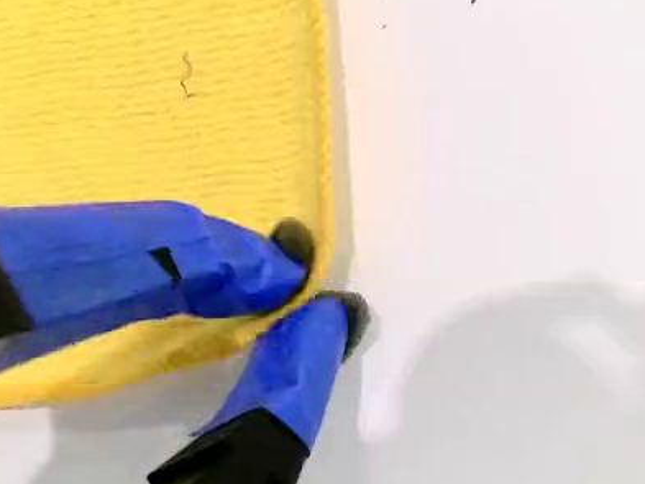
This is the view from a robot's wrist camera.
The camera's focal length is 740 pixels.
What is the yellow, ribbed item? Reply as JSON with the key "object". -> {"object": "towel"}
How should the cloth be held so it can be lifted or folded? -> Pinch it gently by a corner.
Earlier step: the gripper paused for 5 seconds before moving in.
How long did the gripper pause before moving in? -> The gripper paused for 5 seconds.
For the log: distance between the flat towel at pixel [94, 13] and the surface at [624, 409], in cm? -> 13.6
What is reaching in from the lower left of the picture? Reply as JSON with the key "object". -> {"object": "gripper fingers"}
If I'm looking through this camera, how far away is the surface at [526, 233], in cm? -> 14.7
